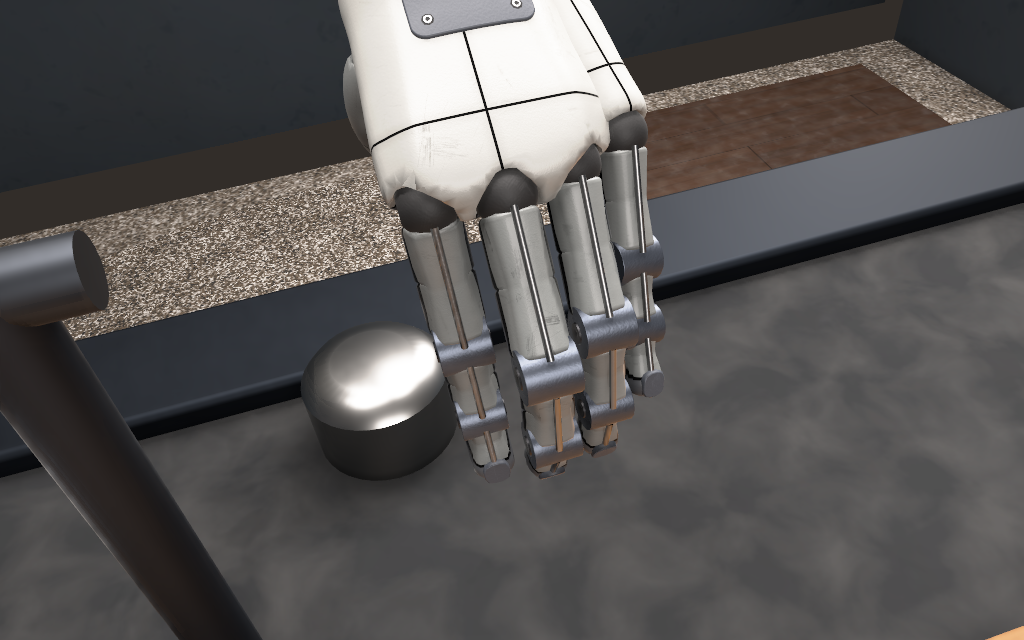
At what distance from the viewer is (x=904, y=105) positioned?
2.09m

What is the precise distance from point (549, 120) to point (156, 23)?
2.11 m

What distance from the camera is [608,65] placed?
0.22m

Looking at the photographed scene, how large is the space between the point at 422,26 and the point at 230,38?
2.09 meters

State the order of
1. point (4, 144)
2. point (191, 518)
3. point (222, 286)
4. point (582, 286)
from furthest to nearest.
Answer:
1. point (4, 144)
2. point (222, 286)
3. point (191, 518)
4. point (582, 286)

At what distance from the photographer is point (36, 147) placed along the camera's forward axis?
2.09m

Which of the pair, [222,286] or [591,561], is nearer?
[591,561]

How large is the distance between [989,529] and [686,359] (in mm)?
193

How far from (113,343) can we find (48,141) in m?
1.86

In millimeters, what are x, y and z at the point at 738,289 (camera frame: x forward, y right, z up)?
(576, 163, 22)

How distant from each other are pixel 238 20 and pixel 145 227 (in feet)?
1.90

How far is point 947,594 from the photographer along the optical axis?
15.65 inches

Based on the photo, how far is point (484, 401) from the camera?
23.9 cm

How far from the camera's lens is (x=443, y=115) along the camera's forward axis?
0.20 meters

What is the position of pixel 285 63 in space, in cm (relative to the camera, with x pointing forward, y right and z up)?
(214.3, -60.7, 68.7)

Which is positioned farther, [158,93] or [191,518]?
[158,93]

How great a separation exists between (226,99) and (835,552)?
210.3 cm

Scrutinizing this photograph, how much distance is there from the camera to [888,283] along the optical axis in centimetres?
56.8

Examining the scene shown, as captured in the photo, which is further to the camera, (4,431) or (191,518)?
(4,431)

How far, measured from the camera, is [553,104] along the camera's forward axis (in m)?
0.21

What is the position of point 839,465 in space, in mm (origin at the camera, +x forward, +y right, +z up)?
(459, 188, -83)

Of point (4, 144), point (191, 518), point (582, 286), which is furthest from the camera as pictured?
point (4, 144)

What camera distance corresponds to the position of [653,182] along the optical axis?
1.92 m
